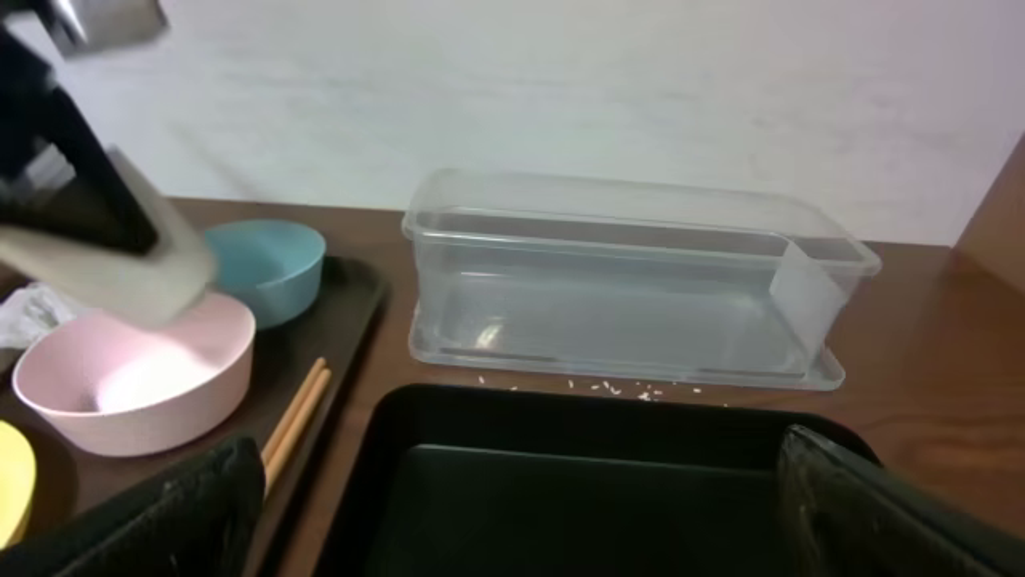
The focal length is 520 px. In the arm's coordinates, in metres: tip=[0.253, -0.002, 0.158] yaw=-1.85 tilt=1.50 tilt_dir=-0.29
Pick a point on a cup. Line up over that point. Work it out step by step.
Cup: pixel (152, 263)
Where the gripper would land: below the picture
Error right in the picture: about -0.176 m
Error up in the picture: about 0.164 m
Picture right, in the arm's axes = (cos(yaw), sin(yaw)) = (cos(-1.85), sin(-1.85)) = (-0.276, -0.961)
Picture up, in the arm's axes = (-sin(yaw), cos(yaw)) = (0.961, -0.276)
Move = error right * picture right + error up * picture up = -0.176 * (-0.276, -0.961) + 0.164 * (0.961, -0.276) = (0.206, 0.124) m
Target = tip + move = (0.253, -0.002) + (0.206, 0.124) = (0.459, 0.122) m
Length of the move = sqrt(0.206^2 + 0.124^2) = 0.240 m
Lined up before moving (within 0.02 m)? 0.240 >= 0.02, so no
